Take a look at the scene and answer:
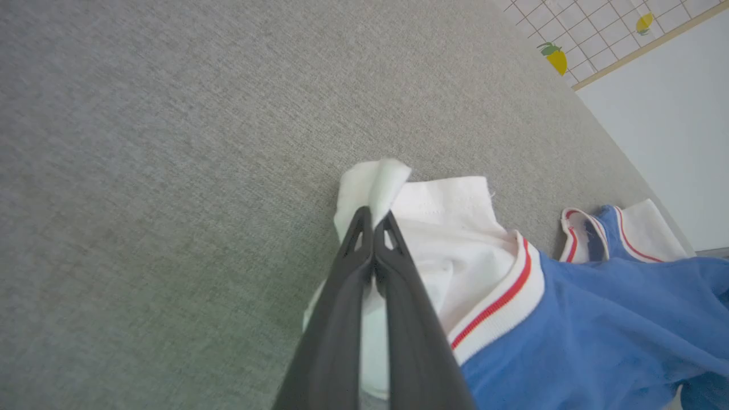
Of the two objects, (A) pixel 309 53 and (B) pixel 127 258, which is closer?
(B) pixel 127 258

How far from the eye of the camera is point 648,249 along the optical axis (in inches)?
9.81

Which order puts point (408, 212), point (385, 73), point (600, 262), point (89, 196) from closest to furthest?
point (89, 196) < point (408, 212) < point (385, 73) < point (600, 262)

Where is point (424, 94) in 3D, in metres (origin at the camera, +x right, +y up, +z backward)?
(0.039, 0.064, -0.178)

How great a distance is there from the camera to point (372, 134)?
15.1 cm

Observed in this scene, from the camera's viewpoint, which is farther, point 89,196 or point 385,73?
point 385,73

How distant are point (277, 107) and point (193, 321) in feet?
0.312

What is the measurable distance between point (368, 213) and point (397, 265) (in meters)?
0.028

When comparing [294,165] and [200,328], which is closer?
[200,328]

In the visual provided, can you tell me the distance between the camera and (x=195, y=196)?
0.108 m

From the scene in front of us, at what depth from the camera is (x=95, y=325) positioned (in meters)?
0.087

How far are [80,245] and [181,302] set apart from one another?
0.038 meters

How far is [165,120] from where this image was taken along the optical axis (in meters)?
0.109

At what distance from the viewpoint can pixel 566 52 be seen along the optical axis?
724 millimetres

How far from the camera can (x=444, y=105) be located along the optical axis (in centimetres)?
18.4

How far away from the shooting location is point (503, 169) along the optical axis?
0.195m

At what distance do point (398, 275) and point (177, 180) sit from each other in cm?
9.1

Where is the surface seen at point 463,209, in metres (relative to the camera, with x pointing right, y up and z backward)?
(0.057, -0.008, -0.159)

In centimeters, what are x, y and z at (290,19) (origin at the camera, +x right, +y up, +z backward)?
(-3.9, 9.3, -14.6)

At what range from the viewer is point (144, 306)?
0.310 feet

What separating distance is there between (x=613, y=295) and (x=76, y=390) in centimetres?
28.5

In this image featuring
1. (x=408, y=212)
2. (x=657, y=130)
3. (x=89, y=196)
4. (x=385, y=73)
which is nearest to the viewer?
(x=89, y=196)

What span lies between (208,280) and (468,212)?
0.436ft
